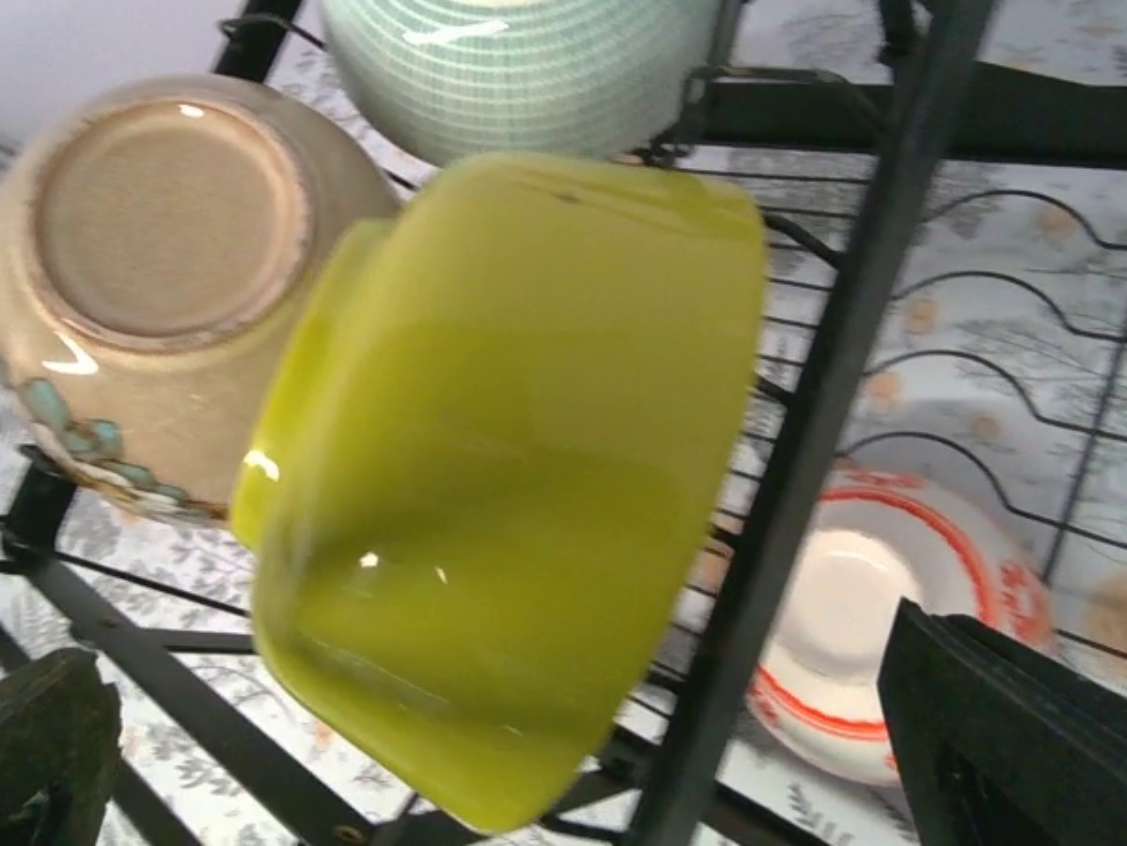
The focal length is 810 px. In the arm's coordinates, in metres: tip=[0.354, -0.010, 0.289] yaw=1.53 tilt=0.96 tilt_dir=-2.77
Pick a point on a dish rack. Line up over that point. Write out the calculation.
Dish rack: at (1124, 130)
Where the gripper would land: (497, 689)
Gap right in the image ≈ 0.130 m
Gap up in the image ≈ 0.202 m
Image right, in the arm's axes = (cos(yaw), sin(yaw)) = (cos(1.53), sin(1.53)) = (0.041, 0.999)
Image up, in the arm's axes = (-sin(yaw), cos(yaw)) = (-0.999, 0.041)
Move = gap right × image right + gap up × image up = 0.130 × (0.041, 0.999) + 0.202 × (-0.999, 0.041) = (-0.196, 0.138) m
New position = tip + move = (0.354, -0.010) + (-0.196, 0.138) = (0.158, 0.128) m
Distance to move = √((-0.196)² + 0.138²) = 0.240 m
Already lined up (within 0.02 m)? 0.240 ≥ 0.02, so no
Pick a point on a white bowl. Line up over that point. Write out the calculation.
White bowl: at (905, 541)
Where the gripper would land: (497, 689)
Gap right in the image ≈ 0.033 m
Gap up in the image ≈ 0.054 m
Image right, in the arm's axes = (cos(yaw), sin(yaw)) = (cos(1.53), sin(1.53)) = (0.041, 0.999)
Image up, in the arm's axes = (-sin(yaw), cos(yaw)) = (-0.999, 0.041)
Move = gap right × image right + gap up × image up = 0.033 × (0.041, 0.999) + 0.054 × (-0.999, 0.041) = (-0.053, 0.035) m
New position = tip + move = (0.354, -0.010) + (-0.053, 0.035) = (0.301, 0.025) m
Distance to move = √((-0.053)² + 0.035²) = 0.064 m
Already lined up (within 0.02 m)? 0.064 ≥ 0.02, so no
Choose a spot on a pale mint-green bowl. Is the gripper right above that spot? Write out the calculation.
Pale mint-green bowl: at (513, 49)
Where the gripper would land: (497, 689)
Gap right in the image ≈ -0.010 m
Gap up in the image ≈ 0.132 m
Image right, in the arm's axes = (cos(yaw), sin(yaw)) = (cos(1.53), sin(1.53)) = (0.041, 0.999)
Image up, in the arm's axes = (-sin(yaw), cos(yaw)) = (-0.999, 0.041)
Move = gap right × image right + gap up × image up = -0.010 × (0.041, 0.999) + 0.132 × (-0.999, 0.041) = (-0.132, -0.005) m
New position = tip + move = (0.354, -0.010) + (-0.132, -0.005) = (0.222, -0.015) m
Distance to move = √((-0.132)² + (-0.005)²) = 0.132 m
Lined up (within 0.02 m)? 0.132 ≥ 0.02, so no
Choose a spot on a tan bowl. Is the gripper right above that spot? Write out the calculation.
Tan bowl: at (171, 210)
Where the gripper would land: (497, 689)
Gap right in the image ≈ -0.076 m
Gap up in the image ≈ 0.096 m
Image right, in the arm's axes = (cos(yaw), sin(yaw)) = (cos(1.53), sin(1.53)) = (0.041, 0.999)
Image up, in the arm's axes = (-sin(yaw), cos(yaw)) = (-0.999, 0.041)
Move = gap right × image right + gap up × image up = -0.076 × (0.041, 0.999) + 0.096 × (-0.999, 0.041) = (-0.099, -0.072) m
New position = tip + move = (0.354, -0.010) + (-0.099, -0.072) = (0.255, -0.082) m
Distance to move = √((-0.099)² + (-0.072)²) = 0.122 m
Lined up (within 0.02 m)? 0.122 ≥ 0.02, so no
